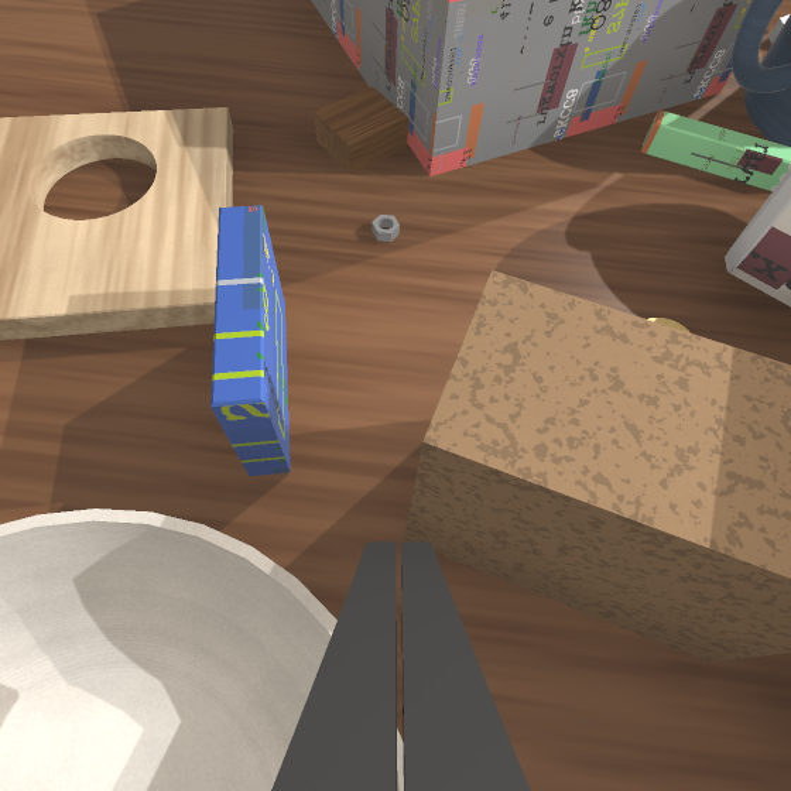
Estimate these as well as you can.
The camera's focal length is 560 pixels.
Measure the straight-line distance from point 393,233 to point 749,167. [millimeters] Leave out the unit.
159
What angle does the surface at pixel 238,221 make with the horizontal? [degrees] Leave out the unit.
0
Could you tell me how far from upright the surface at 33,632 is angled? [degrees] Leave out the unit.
54
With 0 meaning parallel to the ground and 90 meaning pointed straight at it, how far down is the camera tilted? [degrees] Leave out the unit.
62
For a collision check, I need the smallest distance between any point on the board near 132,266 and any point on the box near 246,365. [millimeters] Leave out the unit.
7
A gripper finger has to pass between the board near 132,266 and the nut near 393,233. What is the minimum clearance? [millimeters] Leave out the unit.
56
